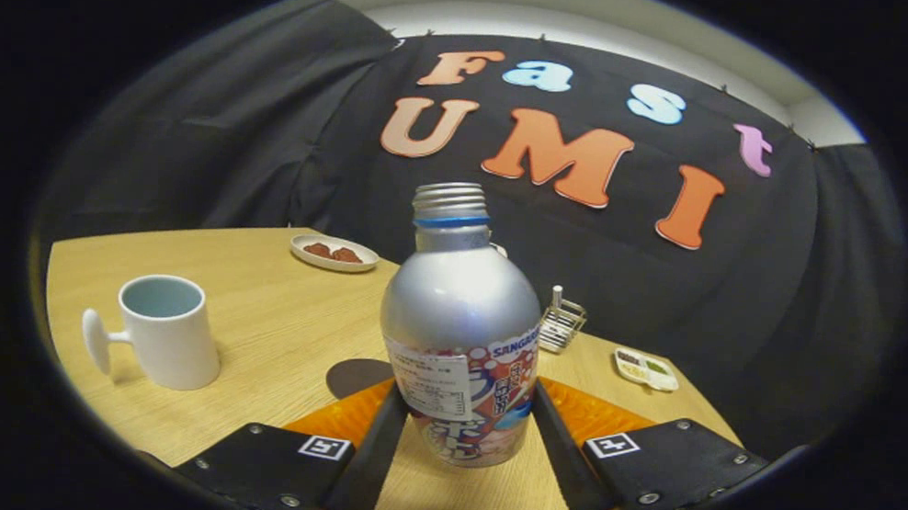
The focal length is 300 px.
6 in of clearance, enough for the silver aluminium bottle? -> yes
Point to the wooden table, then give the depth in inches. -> column 278, row 320, 12.9 in
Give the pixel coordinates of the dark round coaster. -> column 353, row 377
